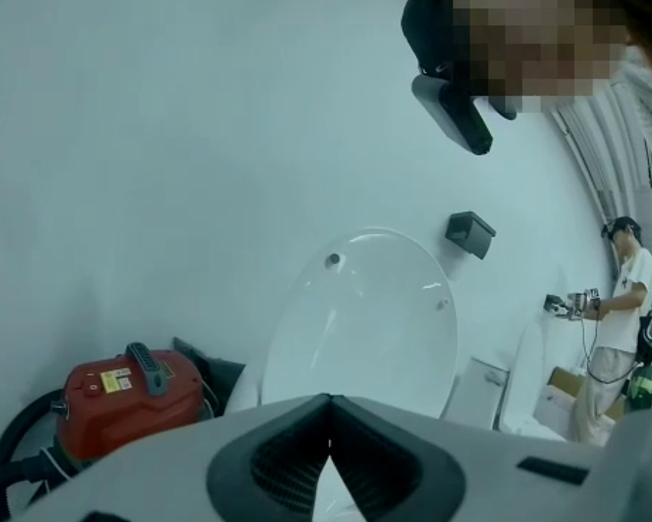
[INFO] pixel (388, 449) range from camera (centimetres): 5.5
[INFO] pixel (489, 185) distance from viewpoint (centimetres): 84.3
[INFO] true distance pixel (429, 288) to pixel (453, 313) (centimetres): 8.3
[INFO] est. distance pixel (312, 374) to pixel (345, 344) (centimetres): 6.9
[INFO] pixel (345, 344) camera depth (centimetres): 31.3
